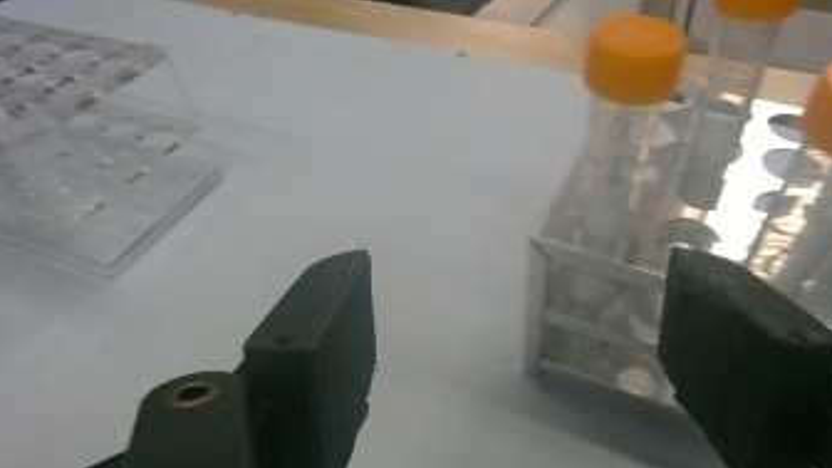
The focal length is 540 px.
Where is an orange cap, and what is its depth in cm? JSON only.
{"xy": [635, 55], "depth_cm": 10.9}
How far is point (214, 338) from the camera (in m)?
0.222
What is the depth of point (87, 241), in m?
0.255
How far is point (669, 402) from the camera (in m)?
0.185
